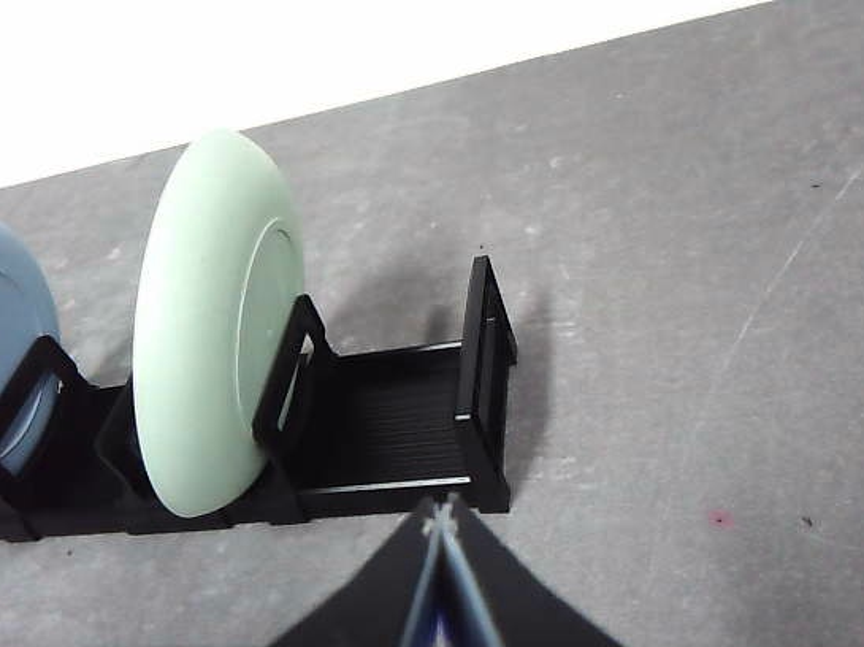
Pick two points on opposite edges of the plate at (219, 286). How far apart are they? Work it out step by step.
Actual size ~ 18.0 cm
Edges: (175, 513), (250, 140)
Size in pixels = sqrt((250 - 175)**2 + (513 - 140)**2) = 380 px
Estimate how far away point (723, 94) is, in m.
0.574
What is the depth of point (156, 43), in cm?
74.8
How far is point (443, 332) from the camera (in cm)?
48.3
